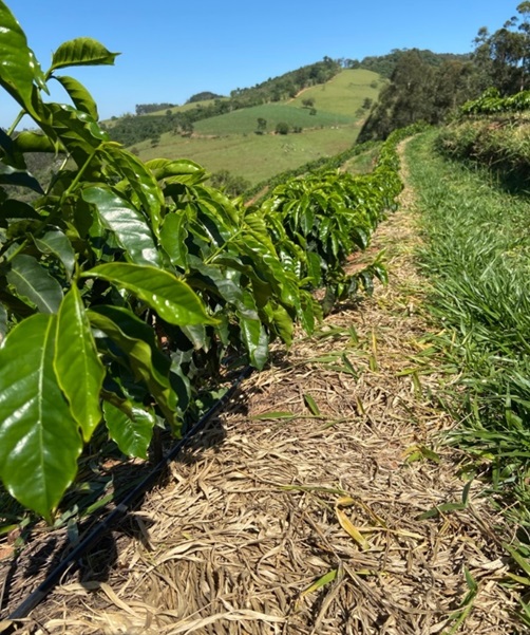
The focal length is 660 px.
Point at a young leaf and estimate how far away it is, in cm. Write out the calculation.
Position in the image: (78, 362)
Edges: (72, 285), (89, 439)
Size in pixels = sqrt((89 - 72)**2 + (439 - 285)**2) = 155 px
Actual size ~ 12.0 cm
Depth = focal length * actual size / size in pixels = 660 * 12.0 / 155 = 51.1 cm
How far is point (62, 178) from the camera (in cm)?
52.1
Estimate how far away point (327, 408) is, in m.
0.54
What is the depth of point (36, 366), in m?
0.51
